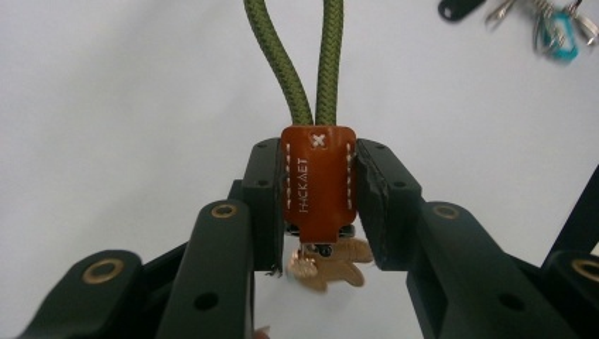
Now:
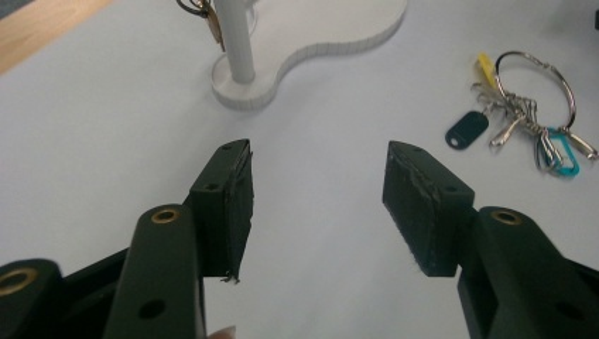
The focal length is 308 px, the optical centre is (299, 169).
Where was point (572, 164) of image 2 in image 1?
[571, 47]
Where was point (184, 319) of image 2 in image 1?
on the gripper
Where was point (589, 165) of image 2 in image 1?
[588, 52]
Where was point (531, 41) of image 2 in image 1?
out of view
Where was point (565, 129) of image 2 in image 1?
[571, 9]
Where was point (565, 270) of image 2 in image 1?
on the gripper
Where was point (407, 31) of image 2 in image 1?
out of view
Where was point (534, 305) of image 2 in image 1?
on the gripper
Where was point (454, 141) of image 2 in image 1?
[447, 12]
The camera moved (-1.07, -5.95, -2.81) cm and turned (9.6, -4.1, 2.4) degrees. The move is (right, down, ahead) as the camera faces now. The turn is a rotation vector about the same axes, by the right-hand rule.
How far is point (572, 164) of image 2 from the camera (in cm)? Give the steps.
In image 1: (571, 47)
Lens distortion: small
Without the rotation = (571, 47) rotated by (-9.6, 4.1, -2.4) degrees = (592, 86)
Disparity in y = 86 - 164 = -78 px
Pixels from centre = 86 - 169 = -83 px
Depth = (focal length * move down - pixels from centre * move ahead) / disparity = (308 * (-5.95) - (-83) * (-2.81)) / (-78) = (-1832.6 - 233.23) / (-78) = -2065.83 / (-78) = 26.5 cm
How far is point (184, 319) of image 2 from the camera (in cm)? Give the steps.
In image 1: it moves with the camera, so can't triangulate
Depth ~ 4.8 cm
